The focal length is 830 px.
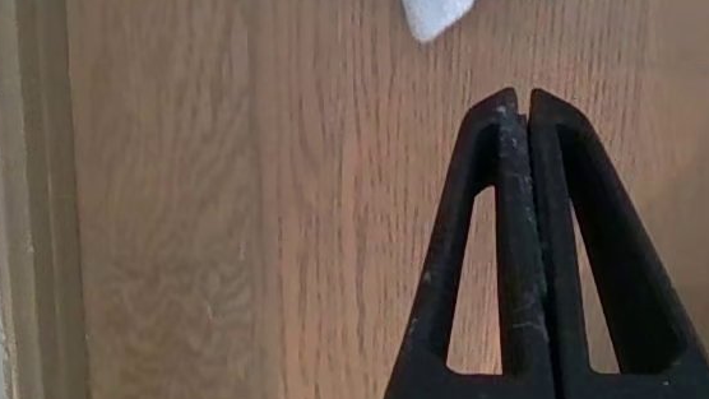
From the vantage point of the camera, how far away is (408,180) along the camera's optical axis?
1.816ft

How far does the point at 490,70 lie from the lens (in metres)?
0.529

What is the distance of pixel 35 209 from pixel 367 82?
0.708 feet

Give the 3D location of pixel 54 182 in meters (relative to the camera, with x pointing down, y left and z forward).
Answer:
(-0.011, 0.186, 0.547)

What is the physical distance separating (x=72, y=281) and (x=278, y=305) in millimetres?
136

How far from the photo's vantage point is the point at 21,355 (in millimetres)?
536

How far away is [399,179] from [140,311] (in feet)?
0.661

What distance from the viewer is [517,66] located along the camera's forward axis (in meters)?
0.527

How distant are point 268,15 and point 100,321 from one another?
24.2 centimetres

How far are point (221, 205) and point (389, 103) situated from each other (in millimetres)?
132

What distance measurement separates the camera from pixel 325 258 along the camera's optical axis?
0.574 metres

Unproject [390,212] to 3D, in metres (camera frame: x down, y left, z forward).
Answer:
(0.009, -0.025, 0.561)

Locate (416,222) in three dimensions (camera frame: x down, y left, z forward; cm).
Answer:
(1.6, -4.2, 56.0)

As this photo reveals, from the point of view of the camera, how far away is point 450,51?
529mm

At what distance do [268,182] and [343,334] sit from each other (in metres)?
0.118

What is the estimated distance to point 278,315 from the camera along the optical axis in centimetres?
58.7

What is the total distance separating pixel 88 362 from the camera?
607 mm

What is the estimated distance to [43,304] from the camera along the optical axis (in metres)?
0.544
